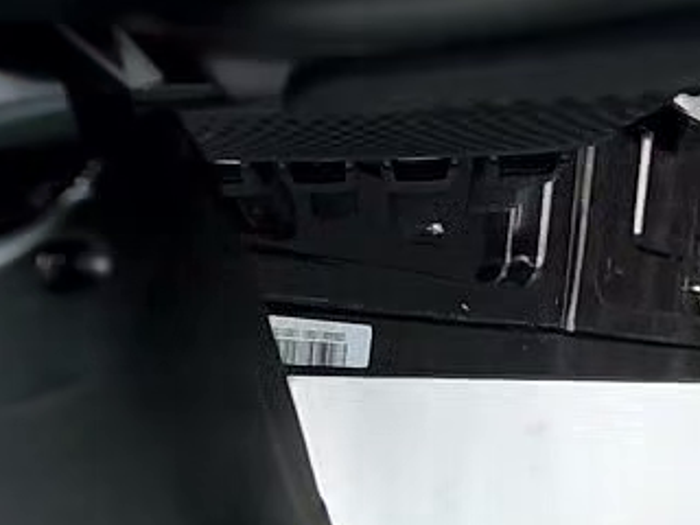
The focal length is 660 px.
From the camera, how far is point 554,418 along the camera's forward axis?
0.297m

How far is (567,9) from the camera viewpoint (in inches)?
1.94

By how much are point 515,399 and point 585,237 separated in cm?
8.8

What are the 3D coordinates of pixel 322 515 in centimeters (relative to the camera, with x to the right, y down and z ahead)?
(-0.4, 3.1, 7.8)

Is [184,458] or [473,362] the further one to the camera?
[473,362]

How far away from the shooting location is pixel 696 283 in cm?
38.9

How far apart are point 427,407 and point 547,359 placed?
0.259 feet

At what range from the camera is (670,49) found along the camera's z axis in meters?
0.054

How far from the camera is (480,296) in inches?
10.47

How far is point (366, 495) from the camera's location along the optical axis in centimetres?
22.5

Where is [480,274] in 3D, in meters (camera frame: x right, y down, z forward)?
(0.052, 0.005, 0.266)

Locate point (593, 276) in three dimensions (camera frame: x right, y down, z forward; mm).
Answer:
(117, 7, 318)

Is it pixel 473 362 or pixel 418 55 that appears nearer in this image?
pixel 418 55

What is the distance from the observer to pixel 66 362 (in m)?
0.047

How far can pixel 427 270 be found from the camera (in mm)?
243

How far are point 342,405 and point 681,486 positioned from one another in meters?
0.273

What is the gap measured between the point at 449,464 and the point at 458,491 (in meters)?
0.013

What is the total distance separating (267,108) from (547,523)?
284 mm

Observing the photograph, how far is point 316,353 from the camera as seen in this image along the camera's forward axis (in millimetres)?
216
